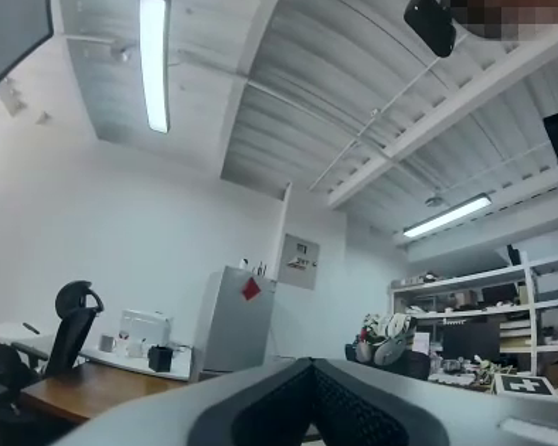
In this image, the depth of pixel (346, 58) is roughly 1.43 m.
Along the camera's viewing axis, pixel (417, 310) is 2.54 m out.
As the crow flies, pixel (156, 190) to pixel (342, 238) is 2.39 m.
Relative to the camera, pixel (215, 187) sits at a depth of 2.66 m.
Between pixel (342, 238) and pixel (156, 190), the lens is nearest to pixel (156, 190).
